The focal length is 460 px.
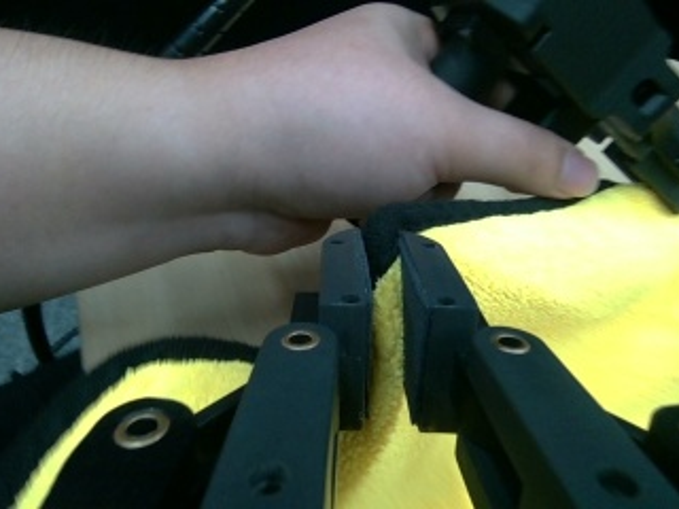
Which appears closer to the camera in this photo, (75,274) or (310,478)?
(310,478)

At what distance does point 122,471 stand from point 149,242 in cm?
10.7

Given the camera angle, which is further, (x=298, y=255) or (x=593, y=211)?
(x=298, y=255)

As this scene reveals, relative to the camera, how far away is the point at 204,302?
0.217 m

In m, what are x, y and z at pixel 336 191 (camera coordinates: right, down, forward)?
(-0.001, -0.018, 0.136)

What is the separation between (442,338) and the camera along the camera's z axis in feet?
0.258

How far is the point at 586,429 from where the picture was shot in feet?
0.179

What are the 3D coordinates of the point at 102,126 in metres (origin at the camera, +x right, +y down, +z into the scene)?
(-0.064, -0.035, 0.125)

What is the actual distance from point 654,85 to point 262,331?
0.564 feet

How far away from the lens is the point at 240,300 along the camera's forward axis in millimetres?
220

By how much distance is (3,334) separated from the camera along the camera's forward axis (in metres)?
0.799

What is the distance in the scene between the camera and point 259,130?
5.16 inches

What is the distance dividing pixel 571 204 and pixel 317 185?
9.4 cm

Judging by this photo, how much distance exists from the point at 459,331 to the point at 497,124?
8.8 cm

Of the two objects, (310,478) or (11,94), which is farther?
(11,94)

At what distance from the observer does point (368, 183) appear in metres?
0.129

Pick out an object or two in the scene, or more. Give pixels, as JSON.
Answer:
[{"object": "yellow cloth", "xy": [571, 287]}]

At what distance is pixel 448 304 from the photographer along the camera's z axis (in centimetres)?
7.9
